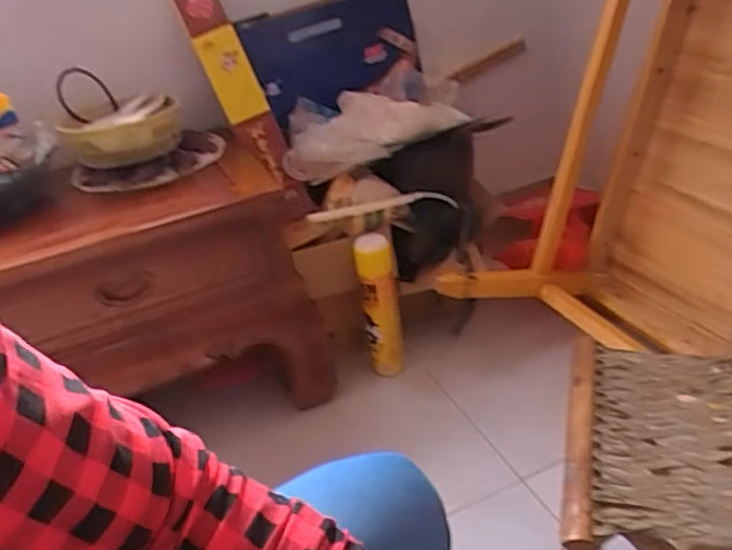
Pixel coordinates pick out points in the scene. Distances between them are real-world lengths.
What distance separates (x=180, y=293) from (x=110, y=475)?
0.811 metres

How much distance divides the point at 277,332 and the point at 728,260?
76.3cm

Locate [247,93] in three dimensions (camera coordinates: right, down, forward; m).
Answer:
(-0.240, -0.367, 1.366)

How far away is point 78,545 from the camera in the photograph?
0.923 ft

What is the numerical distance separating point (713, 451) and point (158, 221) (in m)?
0.857

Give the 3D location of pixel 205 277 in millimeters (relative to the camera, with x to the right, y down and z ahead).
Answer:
(-261, 4, 1084)

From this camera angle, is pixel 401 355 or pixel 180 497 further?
pixel 401 355

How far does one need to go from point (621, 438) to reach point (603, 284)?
67.7 cm

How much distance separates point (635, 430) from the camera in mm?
692

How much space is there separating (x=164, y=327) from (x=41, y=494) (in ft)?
2.794

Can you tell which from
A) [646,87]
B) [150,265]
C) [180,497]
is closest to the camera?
[180,497]

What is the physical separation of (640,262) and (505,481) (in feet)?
1.676

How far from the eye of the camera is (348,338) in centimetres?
132.4

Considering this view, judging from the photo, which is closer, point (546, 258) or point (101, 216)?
point (101, 216)

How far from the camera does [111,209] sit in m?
1.155

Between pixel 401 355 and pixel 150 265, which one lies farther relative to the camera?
pixel 401 355

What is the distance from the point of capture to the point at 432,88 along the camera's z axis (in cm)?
151.4

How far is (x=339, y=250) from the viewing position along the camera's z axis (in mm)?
1245

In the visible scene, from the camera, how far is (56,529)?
269 millimetres

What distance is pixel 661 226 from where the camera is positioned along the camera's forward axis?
120.1cm

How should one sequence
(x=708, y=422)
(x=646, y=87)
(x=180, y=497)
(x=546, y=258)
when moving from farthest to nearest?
(x=546, y=258) > (x=646, y=87) > (x=708, y=422) > (x=180, y=497)

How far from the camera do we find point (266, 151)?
136.7 cm

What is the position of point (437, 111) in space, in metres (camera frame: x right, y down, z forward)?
(0.141, -0.320, 1.321)
